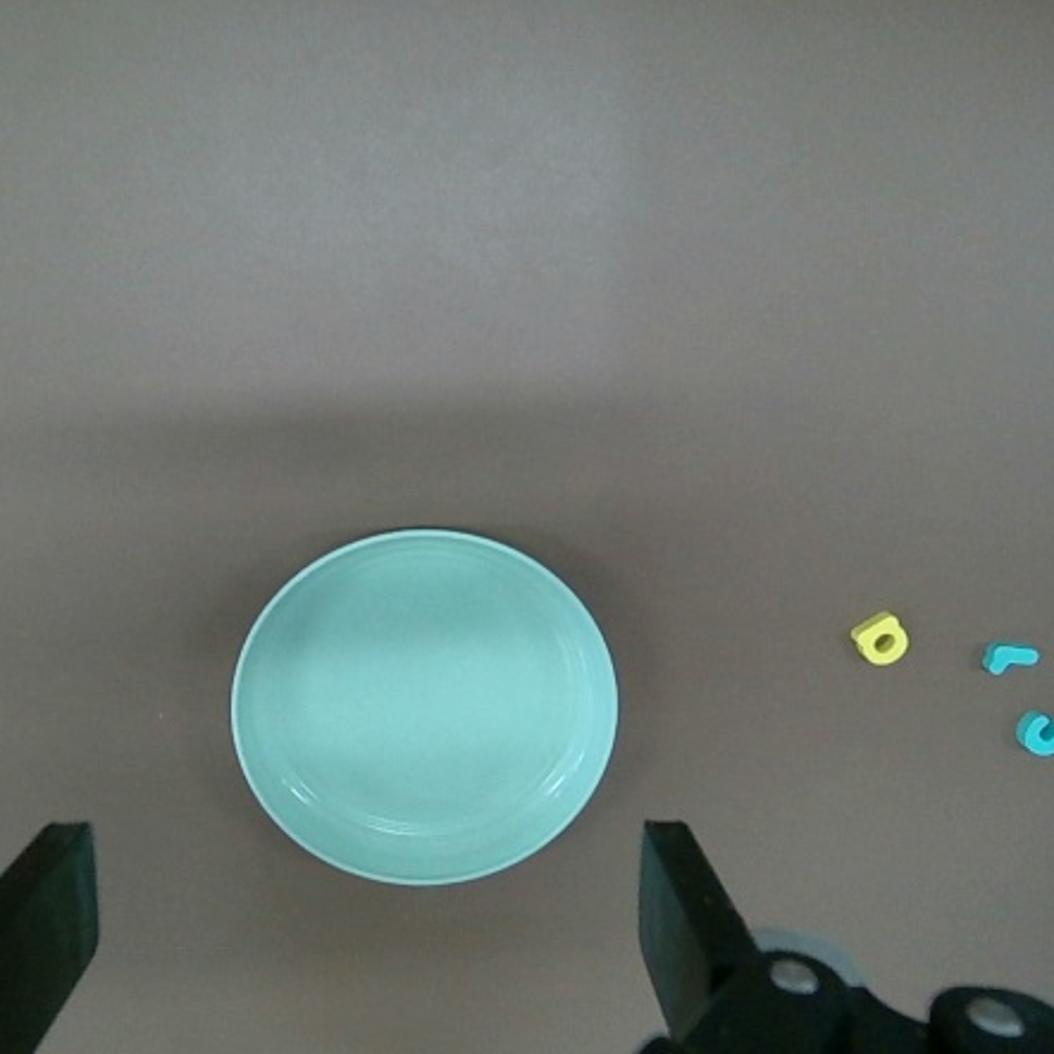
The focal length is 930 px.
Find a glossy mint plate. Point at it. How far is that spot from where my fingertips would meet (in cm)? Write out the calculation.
Where the fingertips would meet: at (371, 841), depth ≈ 16.4 cm
Glossy mint plate: at (425, 697), depth ≈ 49.4 cm
Forward = object depth - fingertip depth = 49.4 - 16.4 = 33.0 cm
Right of the fingertips ≈ 0.8 cm
Down from the fingertips ≈ 4.8 cm
Straight-line distance = √(forward² + right² + down²) = √(33.0² + 0.8² + 4.8²) = 33.4 cm
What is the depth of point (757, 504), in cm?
48.1
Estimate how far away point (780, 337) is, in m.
0.463
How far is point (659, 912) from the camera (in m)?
0.140
